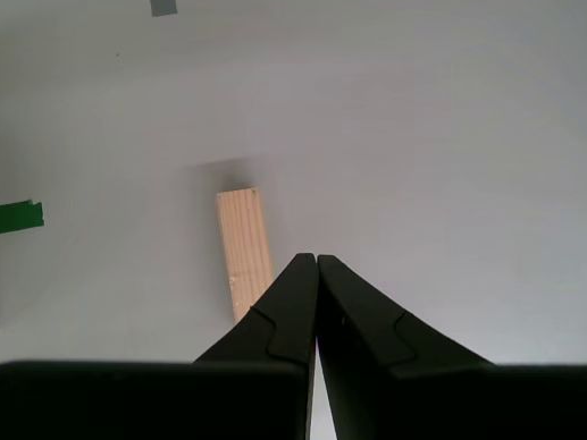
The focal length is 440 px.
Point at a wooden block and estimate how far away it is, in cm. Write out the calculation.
Position in the image: (250, 270)
Edges: (226, 257), (268, 250)
Span in pixels = √((268 − 226)² + (257 − 250)²) = 43 px
True span ≈ 3.4 cm
Distance from the camera = focal length × true span ÷ span in pixels = 440 × 3.4 ÷ 43 = 34.8 cm
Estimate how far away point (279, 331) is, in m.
0.07
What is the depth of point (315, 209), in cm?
41.9
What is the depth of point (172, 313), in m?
0.40
